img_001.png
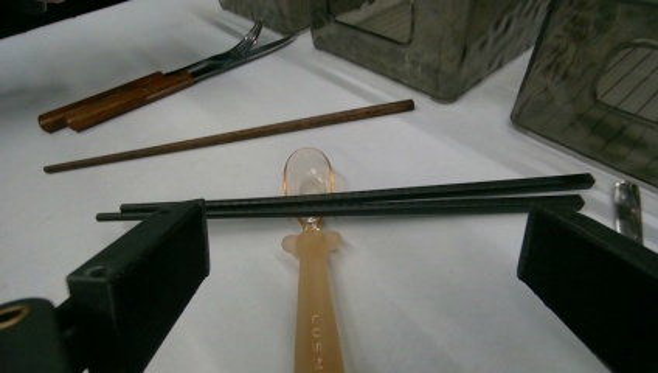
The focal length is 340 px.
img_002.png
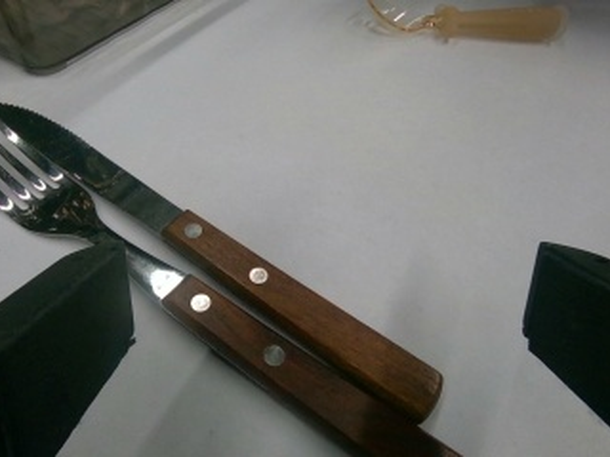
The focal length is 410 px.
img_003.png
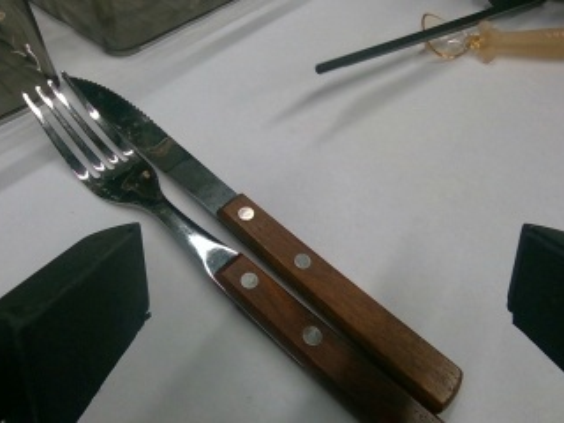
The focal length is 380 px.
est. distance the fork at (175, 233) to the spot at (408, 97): 146 mm
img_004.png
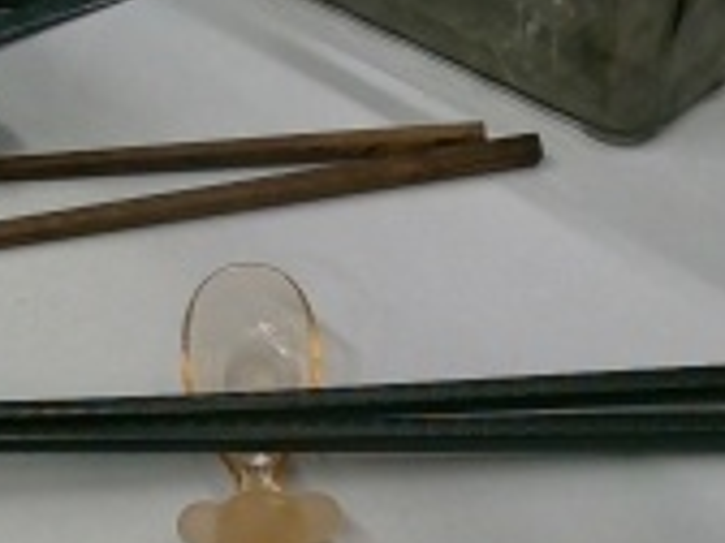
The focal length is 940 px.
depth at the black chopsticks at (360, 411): 170 mm
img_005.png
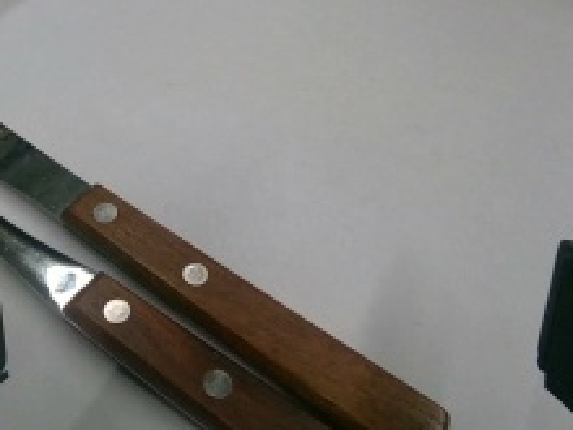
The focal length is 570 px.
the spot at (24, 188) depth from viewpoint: 137 mm
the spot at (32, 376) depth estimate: 115 mm
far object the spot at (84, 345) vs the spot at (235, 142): The spot at (235, 142)
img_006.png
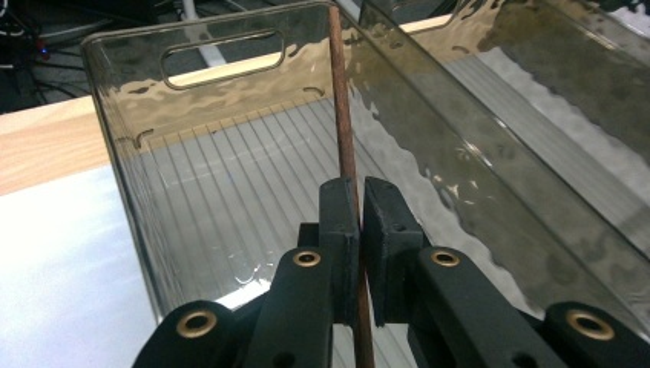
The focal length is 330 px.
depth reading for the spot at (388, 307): 79 mm
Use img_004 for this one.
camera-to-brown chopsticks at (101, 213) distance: 224 mm
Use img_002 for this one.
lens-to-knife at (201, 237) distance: 135 mm
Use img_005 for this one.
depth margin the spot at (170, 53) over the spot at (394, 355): 50 mm
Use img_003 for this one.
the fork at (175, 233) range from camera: 139 mm
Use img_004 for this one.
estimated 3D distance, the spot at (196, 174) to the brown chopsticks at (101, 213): 28 mm
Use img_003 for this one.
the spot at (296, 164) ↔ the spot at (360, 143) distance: 35 mm
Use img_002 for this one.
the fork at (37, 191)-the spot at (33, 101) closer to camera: The fork at (37, 191)
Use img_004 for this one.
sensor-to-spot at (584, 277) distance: 206 mm
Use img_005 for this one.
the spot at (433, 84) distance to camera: 201 mm
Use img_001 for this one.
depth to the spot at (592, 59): 157 mm
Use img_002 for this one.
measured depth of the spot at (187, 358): 120 mm
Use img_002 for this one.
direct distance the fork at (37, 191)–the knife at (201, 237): 65 mm
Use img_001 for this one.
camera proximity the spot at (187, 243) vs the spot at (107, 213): The spot at (187, 243)
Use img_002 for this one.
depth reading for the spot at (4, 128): 146 mm
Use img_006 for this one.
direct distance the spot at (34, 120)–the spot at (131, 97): 93 mm
